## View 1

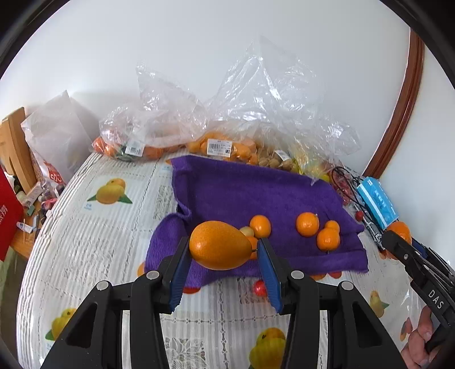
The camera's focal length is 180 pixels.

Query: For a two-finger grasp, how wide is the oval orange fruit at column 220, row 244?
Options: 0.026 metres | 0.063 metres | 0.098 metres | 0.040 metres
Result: 0.040 metres
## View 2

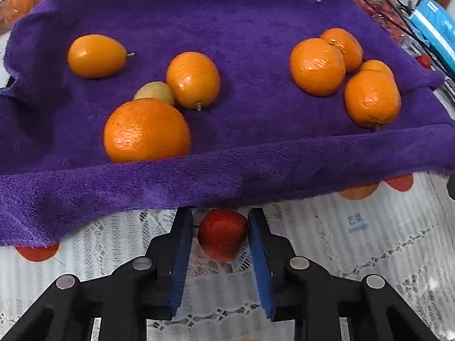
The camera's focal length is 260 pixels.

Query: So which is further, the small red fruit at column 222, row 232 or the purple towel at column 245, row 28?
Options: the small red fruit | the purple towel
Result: the purple towel
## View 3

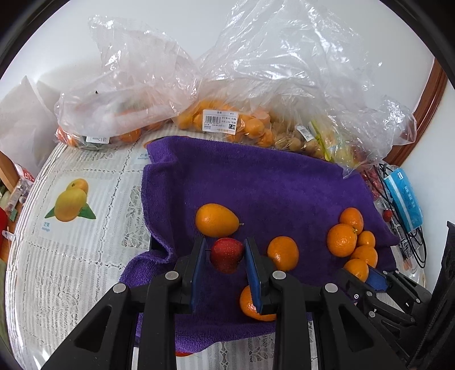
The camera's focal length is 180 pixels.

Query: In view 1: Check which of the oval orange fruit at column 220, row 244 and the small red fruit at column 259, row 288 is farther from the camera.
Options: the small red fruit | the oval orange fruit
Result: the small red fruit
